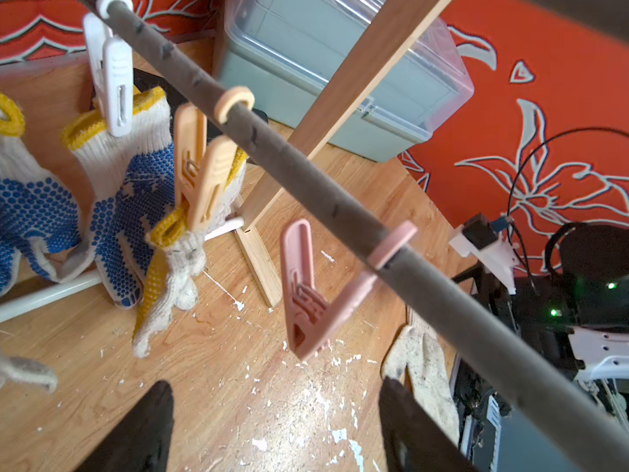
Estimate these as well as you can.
The vertical direction in the image that takes the gripper away from the orange clip near (204, 184) is down.
In this photo, the way the empty pink clip near (308, 289) must go, left or right, to reach the orange clip near (204, 184) is left.
The empty pink clip near (308, 289) is the target; the vertical direction the orange clip near (204, 184) needs to travel in the image is down.
